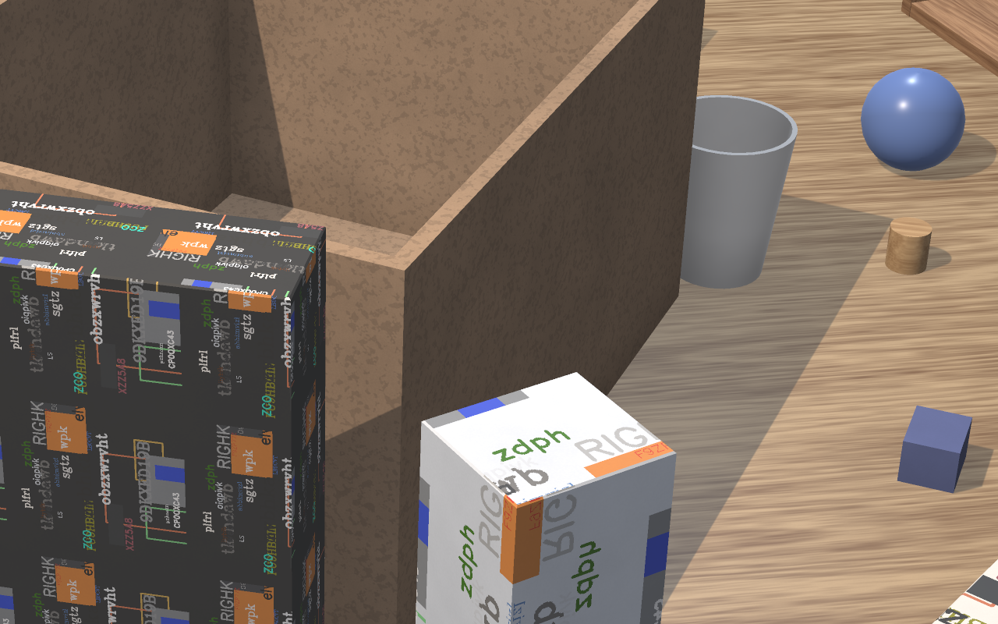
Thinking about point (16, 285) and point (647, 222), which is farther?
point (647, 222)

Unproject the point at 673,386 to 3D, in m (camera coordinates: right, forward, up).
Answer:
(0.096, 1.330, -0.041)

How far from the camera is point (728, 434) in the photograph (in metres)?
1.290

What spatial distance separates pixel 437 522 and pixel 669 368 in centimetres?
47.0

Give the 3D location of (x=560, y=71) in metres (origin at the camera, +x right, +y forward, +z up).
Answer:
(0.035, 1.367, 0.137)

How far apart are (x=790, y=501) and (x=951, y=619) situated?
0.682ft

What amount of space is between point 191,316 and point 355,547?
0.193m

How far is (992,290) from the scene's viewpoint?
4.715 ft

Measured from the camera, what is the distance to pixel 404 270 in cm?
98.4

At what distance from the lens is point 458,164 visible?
1423mm

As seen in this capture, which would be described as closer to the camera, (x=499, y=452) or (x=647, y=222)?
(x=499, y=452)

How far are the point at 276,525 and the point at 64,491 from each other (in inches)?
3.42

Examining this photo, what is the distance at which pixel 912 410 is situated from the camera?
4.325ft

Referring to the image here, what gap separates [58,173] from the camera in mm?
1290

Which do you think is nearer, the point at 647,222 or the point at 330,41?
the point at 647,222

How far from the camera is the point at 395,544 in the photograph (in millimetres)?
1054

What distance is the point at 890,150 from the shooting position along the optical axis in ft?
5.055
